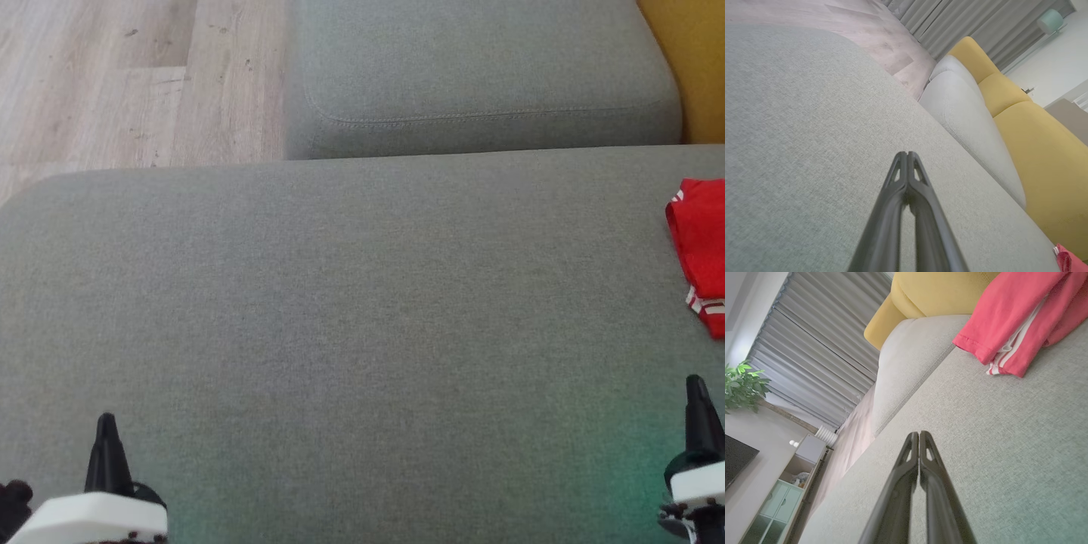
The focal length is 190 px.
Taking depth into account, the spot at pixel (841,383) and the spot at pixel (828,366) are 0.40 meters apart.
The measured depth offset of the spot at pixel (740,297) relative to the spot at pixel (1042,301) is 2.88 meters.
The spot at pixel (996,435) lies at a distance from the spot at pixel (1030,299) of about 0.14 meters.
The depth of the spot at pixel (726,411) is 2.82 meters.
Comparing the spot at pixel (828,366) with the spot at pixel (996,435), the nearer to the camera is the spot at pixel (996,435).
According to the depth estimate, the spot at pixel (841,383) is 3.96 meters from the camera.
